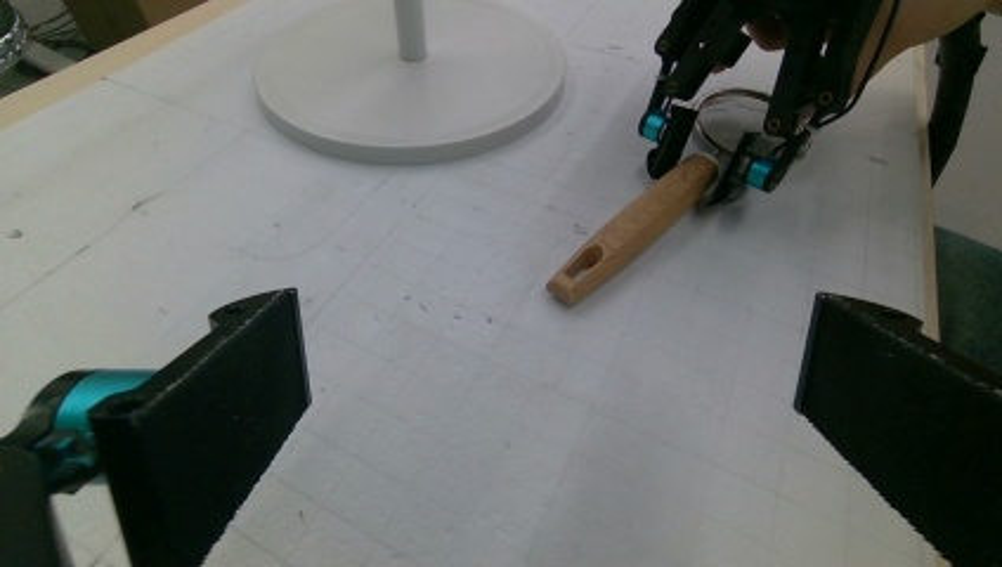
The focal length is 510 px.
Query: I want the one farther from the camera, the white hook stand @ column 381, row 95 or the wooden handle @ column 672, row 194.
[1] the wooden handle [2] the white hook stand
Result: [2]
Query: Jaw opening for the wooden handle @ column 672, row 194?
[1] 1.0 centimetres [2] 0.5 centimetres [3] 2.1 centimetres [4] 0.3 centimetres
Result: [3]
